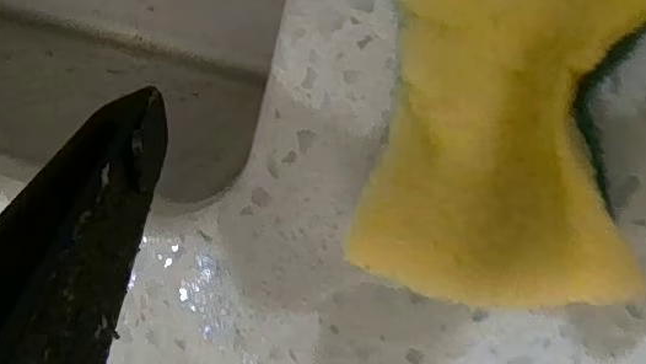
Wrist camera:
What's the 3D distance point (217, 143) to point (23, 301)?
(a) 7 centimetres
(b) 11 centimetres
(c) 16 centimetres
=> a
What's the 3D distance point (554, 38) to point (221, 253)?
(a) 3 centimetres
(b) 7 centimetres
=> b
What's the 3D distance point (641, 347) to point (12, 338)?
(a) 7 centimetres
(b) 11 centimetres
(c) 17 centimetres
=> b
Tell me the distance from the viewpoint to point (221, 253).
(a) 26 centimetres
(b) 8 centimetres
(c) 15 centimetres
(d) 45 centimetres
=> c
